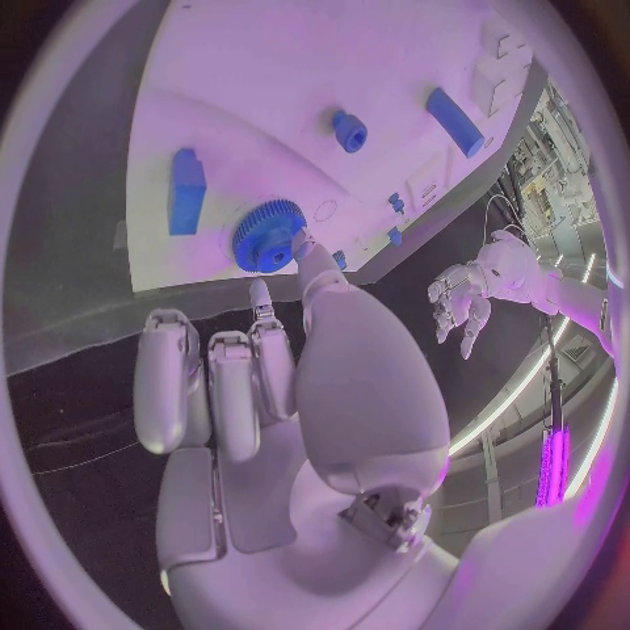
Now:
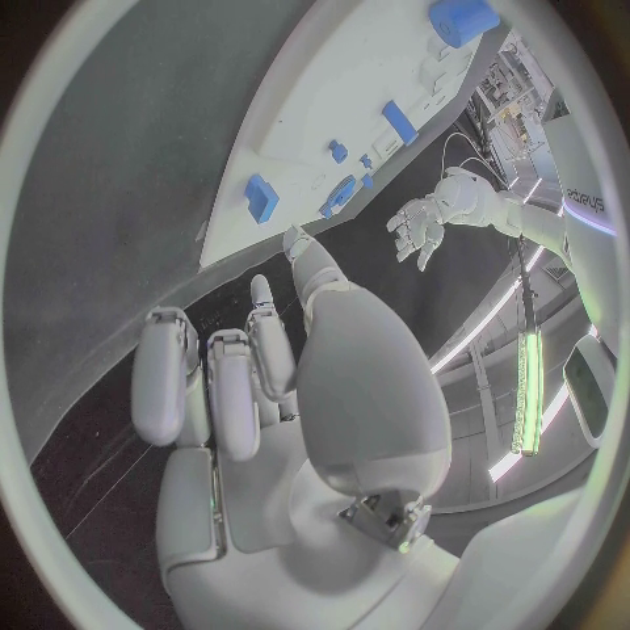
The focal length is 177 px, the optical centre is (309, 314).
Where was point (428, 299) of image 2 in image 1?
[445, 384]
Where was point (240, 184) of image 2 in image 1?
[160, 162]
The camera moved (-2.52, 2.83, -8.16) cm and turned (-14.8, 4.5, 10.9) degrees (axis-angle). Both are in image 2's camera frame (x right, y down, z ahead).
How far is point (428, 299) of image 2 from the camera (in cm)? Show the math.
Same point in image 1: (445, 384)
Lens distortion: too large to triangulate
Estimated depth ≈ 109.7 cm
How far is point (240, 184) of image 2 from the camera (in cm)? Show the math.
Same point in image 1: (160, 162)
Lens distortion: too large to triangulate
Estimated depth ≈ 11.1 cm
